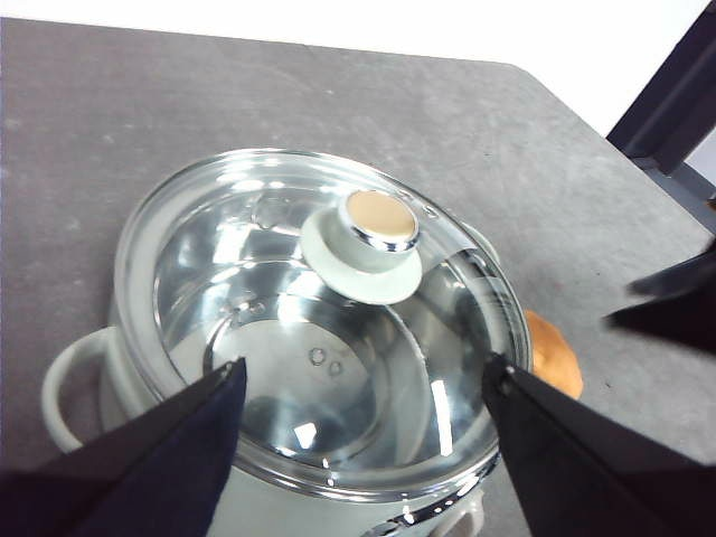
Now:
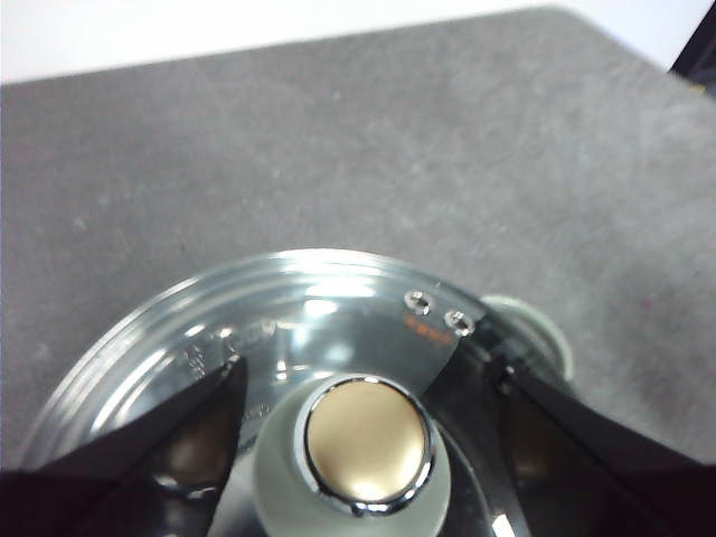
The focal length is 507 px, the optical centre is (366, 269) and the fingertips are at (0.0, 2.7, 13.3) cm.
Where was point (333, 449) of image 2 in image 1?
[363, 214]
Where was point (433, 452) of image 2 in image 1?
[418, 233]
